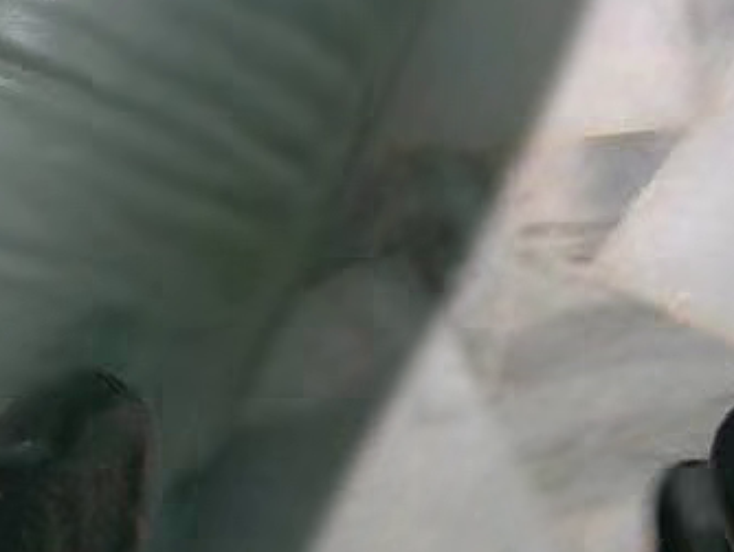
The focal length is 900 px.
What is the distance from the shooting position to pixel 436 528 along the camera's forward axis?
662 mm

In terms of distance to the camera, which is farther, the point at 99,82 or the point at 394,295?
the point at 394,295

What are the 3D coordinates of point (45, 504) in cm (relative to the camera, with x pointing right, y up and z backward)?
(-2.6, -1.9, -7.2)

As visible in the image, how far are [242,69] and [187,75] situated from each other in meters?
0.019

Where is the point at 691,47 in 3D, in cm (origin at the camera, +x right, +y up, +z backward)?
(24.0, 16.9, -67.7)

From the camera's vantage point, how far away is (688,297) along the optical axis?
2.124ft

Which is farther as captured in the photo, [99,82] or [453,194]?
[453,194]

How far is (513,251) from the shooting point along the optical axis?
2.235ft

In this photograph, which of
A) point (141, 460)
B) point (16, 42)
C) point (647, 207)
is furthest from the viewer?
point (647, 207)

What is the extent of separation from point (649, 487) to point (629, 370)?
0.085m

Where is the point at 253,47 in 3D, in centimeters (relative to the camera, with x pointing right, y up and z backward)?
(-3.5, 7.1, -28.6)

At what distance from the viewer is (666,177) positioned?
66.5 cm

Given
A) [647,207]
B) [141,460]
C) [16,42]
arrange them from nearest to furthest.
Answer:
[141,460] < [16,42] < [647,207]

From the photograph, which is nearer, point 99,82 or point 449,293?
point 99,82

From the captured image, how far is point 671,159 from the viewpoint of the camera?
0.667 m

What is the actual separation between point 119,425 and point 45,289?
0.184m

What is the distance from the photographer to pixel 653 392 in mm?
641

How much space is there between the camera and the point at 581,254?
2.195 ft

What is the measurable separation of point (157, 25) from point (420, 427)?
18.14 inches

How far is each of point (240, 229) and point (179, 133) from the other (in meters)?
0.041

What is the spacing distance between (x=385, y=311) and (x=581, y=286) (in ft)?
0.490

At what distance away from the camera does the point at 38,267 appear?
0.859 feet

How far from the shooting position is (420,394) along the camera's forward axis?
681 mm
